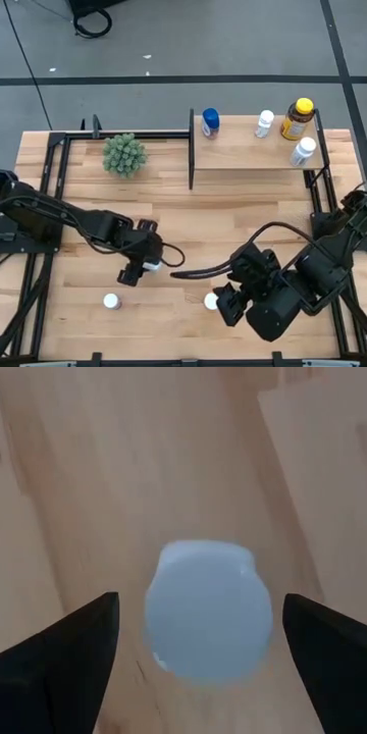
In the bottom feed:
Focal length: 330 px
claw tip to the white-capped bottle at 208,612 distance: 10 millimetres
